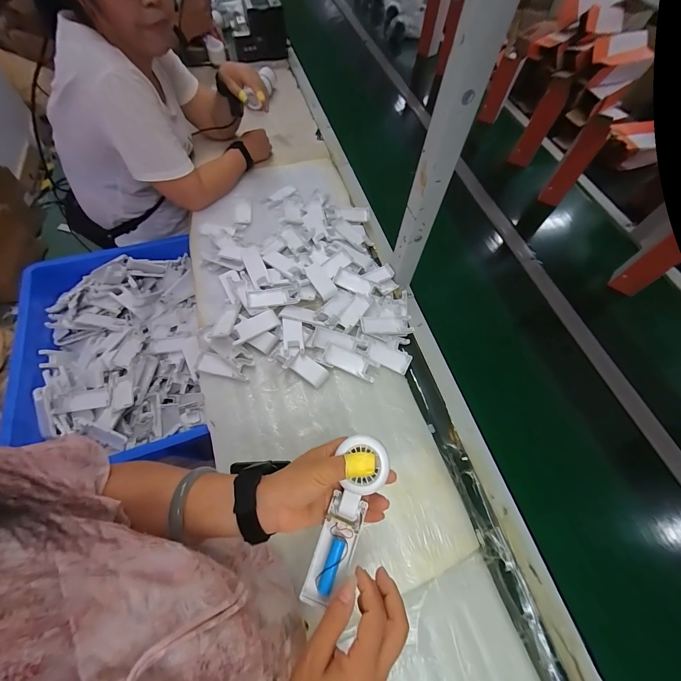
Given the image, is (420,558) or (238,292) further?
(238,292)

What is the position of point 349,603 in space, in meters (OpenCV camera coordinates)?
(0.008, 0.242, 0.289)

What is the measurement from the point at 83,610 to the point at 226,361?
412mm

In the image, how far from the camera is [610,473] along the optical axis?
2.177ft

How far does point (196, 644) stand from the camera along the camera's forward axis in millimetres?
206

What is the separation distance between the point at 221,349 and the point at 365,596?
1.444 feet

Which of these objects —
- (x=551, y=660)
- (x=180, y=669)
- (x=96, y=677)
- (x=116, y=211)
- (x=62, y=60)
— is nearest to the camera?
(x=96, y=677)

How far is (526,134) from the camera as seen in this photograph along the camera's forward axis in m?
0.894

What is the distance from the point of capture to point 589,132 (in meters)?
0.744

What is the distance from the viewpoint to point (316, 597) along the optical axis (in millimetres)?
310

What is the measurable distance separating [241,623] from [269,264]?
569mm

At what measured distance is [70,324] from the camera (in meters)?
0.728

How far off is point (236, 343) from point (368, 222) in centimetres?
42.8

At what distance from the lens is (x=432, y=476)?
1.667ft

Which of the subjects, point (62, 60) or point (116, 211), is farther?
point (116, 211)

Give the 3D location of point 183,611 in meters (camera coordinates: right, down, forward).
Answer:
(-0.107, 0.184, 0.213)

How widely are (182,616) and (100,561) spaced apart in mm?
66

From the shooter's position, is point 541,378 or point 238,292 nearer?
point 238,292

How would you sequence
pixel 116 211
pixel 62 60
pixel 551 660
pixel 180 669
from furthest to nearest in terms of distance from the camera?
pixel 116 211
pixel 62 60
pixel 551 660
pixel 180 669

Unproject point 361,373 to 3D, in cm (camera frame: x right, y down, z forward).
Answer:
(4.0, 6.3, 58.8)

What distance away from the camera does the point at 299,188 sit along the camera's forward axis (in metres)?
0.807

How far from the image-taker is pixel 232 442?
52.1 centimetres

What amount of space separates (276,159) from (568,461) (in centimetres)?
107.8
